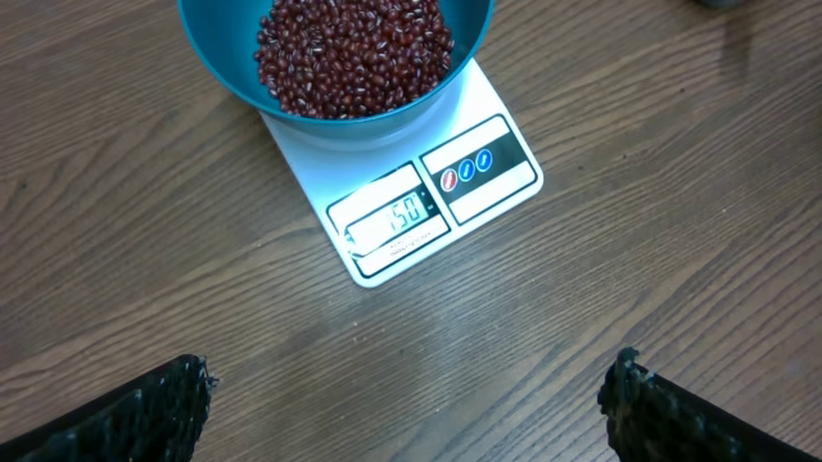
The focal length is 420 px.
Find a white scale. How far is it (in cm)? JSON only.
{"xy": [403, 190], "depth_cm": 28.7}
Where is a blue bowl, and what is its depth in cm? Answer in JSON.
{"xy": [221, 21], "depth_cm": 24.6}
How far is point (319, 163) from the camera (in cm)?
28.7
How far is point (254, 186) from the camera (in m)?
0.30
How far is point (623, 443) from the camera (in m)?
0.09
